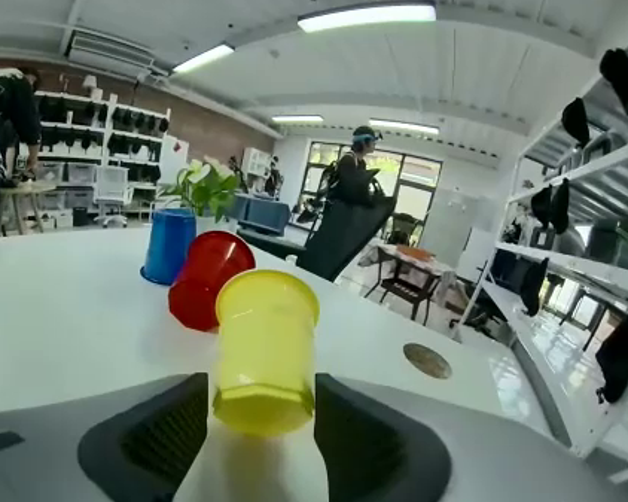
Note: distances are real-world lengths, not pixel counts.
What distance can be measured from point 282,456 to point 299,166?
6013mm

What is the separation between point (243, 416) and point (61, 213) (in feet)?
12.711

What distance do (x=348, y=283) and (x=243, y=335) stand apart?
2.920 m

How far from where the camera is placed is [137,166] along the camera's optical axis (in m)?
2.931

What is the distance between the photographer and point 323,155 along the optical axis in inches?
214.35

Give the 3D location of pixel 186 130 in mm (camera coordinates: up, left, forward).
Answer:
(2540, 2459, 3831)

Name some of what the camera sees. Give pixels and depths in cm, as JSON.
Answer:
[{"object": "tipped yellow cup", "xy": [267, 331], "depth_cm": 10.7}]

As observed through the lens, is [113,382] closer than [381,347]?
Yes

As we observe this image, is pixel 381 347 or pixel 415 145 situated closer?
pixel 381 347

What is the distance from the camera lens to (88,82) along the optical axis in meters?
1.795

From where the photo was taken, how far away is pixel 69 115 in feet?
5.666

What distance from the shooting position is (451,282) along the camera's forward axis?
6.875 feet

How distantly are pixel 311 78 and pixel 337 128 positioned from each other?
1.968 m

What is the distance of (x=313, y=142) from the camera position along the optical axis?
216.08 inches

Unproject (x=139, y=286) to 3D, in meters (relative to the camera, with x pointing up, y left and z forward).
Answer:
(-0.036, 0.179, 0.186)

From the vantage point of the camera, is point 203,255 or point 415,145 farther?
point 415,145

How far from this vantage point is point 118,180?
235.9 cm

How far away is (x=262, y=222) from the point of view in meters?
2.021
